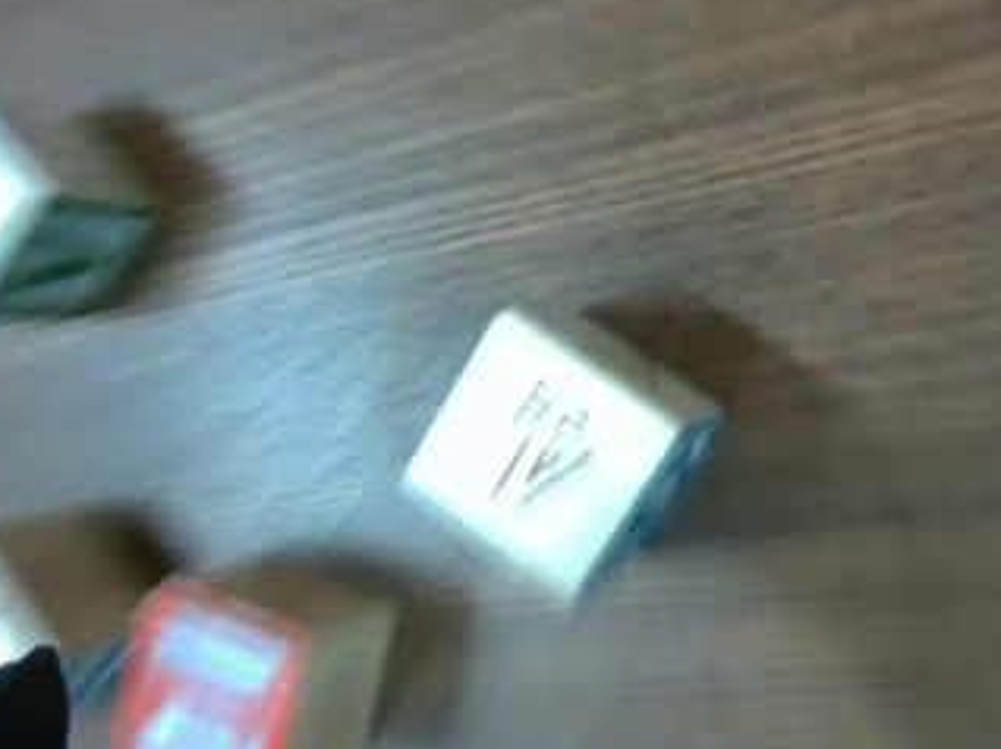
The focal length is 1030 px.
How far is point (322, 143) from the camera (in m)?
0.185
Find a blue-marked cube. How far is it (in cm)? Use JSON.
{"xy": [561, 445], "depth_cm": 13.7}
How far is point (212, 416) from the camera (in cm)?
19.3
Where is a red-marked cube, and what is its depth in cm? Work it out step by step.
Position in the image: (237, 690)
Edges: (123, 665), (370, 729)
Span in pixels = sqrt((370 - 123)**2 + (729 - 665)**2) = 255 px
Actual span ~ 4.2 cm
Depth = focal length * actual span / span in pixels = 1030 * 4.2 / 255 = 17.0 cm
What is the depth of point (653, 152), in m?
0.163
